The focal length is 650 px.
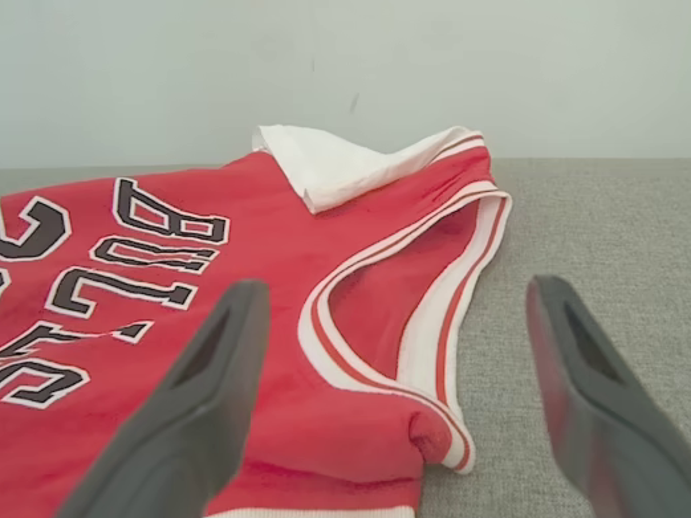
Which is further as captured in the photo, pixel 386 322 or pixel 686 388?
pixel 386 322

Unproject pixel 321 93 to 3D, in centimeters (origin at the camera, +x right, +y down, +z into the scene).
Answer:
(-2.0, -15.4, 61.7)

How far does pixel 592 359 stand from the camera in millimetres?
91

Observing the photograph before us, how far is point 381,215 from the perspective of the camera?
0.355 metres

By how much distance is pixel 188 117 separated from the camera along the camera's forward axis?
2.139 feet

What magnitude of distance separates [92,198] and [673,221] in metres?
0.309

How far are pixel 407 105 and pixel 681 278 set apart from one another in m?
0.368

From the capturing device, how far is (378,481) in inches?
7.78

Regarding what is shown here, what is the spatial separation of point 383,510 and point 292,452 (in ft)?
0.108

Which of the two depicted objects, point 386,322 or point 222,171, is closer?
point 386,322

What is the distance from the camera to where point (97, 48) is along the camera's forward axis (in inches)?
25.14

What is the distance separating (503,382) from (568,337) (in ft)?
0.509

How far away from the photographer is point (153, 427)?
0.081 m

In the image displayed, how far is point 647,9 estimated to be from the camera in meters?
0.522

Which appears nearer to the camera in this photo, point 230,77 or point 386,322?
point 386,322

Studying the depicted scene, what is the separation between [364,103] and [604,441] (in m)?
0.562

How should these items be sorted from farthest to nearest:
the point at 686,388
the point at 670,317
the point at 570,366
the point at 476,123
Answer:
the point at 476,123 > the point at 670,317 > the point at 686,388 > the point at 570,366

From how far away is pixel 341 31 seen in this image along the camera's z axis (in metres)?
0.586

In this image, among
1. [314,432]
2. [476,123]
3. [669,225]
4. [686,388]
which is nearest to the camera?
[314,432]

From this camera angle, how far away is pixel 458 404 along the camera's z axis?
0.235 m

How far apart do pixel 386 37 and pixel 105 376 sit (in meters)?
0.420

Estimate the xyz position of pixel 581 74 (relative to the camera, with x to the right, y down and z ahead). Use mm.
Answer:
(208, -163, 557)

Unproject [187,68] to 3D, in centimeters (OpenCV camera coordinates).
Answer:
(-14.4, -17.7, 63.1)
